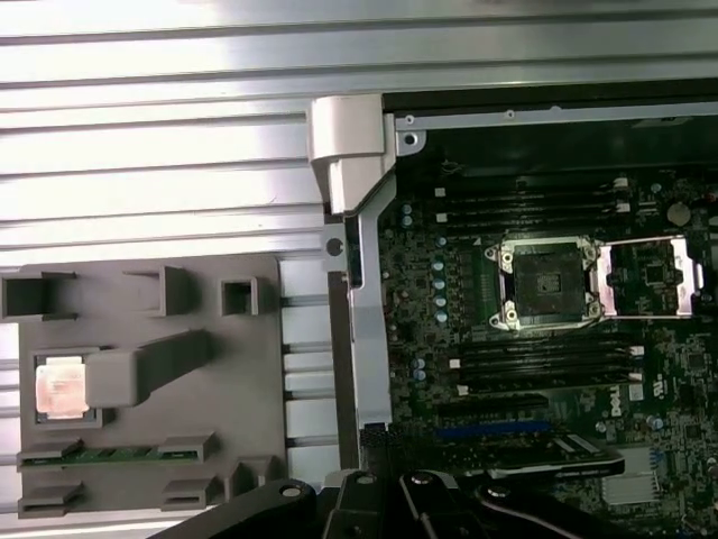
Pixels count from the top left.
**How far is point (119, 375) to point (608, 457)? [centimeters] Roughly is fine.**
31 cm

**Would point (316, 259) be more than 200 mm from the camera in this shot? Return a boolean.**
true

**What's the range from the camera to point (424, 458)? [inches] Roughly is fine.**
13 in

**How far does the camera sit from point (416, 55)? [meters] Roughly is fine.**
0.39 m

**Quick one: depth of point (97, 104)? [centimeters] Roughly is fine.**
38 cm

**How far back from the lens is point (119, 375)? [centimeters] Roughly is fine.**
23 cm

